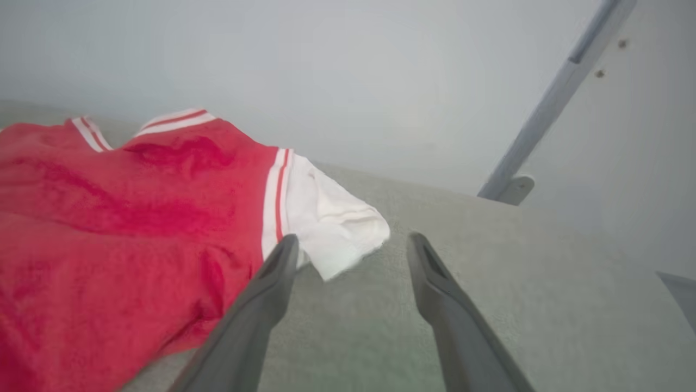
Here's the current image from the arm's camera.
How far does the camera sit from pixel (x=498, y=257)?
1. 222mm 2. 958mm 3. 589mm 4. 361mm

1

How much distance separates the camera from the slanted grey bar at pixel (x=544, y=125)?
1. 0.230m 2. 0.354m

2

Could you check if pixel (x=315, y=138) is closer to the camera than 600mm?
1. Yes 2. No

1

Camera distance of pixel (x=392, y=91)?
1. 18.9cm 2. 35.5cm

2

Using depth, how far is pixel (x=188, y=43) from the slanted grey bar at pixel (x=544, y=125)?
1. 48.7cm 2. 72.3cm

1

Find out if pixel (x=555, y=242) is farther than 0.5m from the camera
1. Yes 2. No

2

